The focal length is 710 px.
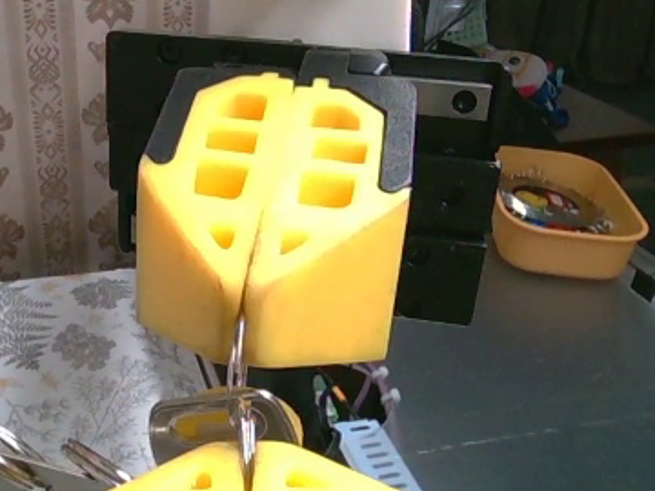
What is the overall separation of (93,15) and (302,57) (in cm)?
60.0

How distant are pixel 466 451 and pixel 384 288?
51.4cm

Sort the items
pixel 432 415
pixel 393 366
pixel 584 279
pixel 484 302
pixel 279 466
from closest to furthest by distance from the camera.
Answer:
1. pixel 279 466
2. pixel 432 415
3. pixel 393 366
4. pixel 484 302
5. pixel 584 279

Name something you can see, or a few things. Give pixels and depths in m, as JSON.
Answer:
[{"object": "orange tray", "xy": [570, 208], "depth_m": 0.965}, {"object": "grey bench", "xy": [592, 382], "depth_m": 0.702}]

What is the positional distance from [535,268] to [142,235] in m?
0.773

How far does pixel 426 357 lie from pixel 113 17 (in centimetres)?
46.3

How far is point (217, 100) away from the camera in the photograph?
0.466 ft

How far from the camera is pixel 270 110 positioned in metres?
0.141

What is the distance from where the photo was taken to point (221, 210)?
119mm

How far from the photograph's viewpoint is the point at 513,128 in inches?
48.55

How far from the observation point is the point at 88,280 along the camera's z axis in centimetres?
74.5

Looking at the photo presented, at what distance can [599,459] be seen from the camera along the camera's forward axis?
0.617 meters

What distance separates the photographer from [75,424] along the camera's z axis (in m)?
0.570

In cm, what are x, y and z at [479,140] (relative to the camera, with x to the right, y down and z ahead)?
(3.8, -2.6, 18.4)

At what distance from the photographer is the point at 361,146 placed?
136 mm

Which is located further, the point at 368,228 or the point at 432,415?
the point at 432,415

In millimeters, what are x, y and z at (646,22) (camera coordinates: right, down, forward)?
(1675, -1185, 3937)

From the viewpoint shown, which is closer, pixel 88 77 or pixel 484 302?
pixel 88 77
